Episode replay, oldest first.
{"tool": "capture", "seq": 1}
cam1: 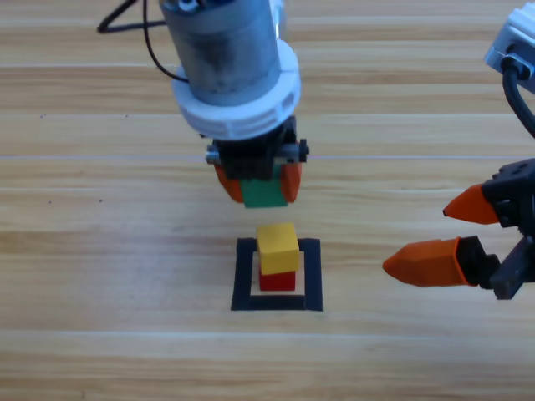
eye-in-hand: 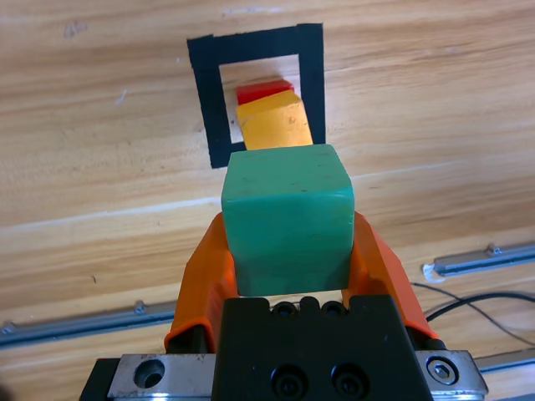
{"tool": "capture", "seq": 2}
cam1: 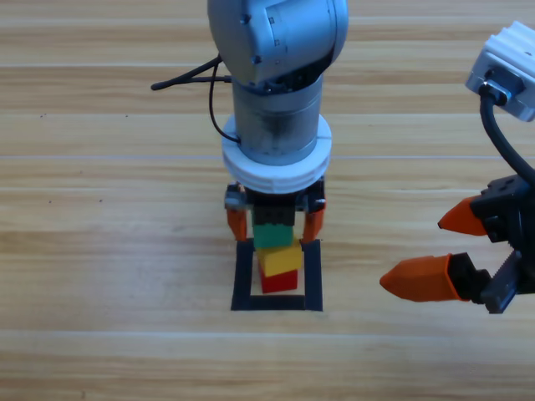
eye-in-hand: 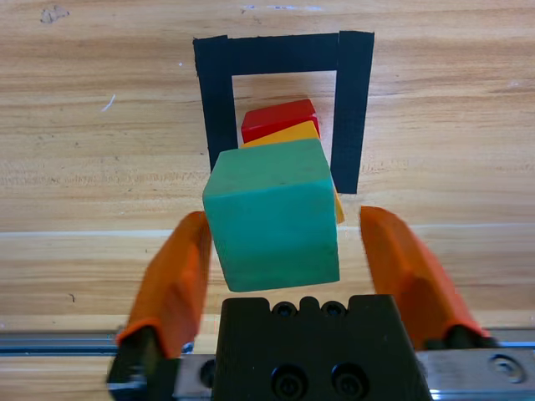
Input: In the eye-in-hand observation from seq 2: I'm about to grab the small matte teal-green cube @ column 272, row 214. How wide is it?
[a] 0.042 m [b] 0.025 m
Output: a
